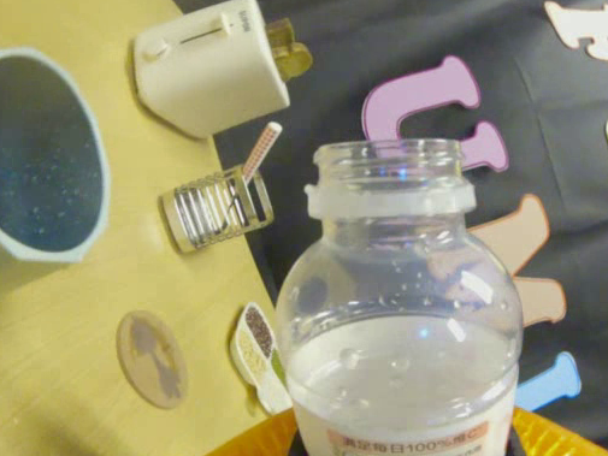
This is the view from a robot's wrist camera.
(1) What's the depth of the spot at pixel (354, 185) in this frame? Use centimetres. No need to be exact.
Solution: 9 centimetres
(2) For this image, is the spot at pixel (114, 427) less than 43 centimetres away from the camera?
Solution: yes
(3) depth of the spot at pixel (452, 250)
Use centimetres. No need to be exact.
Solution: 9 centimetres
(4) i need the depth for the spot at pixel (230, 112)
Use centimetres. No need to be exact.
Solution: 52 centimetres
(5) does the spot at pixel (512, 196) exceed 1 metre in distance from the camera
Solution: no
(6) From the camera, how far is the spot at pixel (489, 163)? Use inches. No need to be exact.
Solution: 33 inches
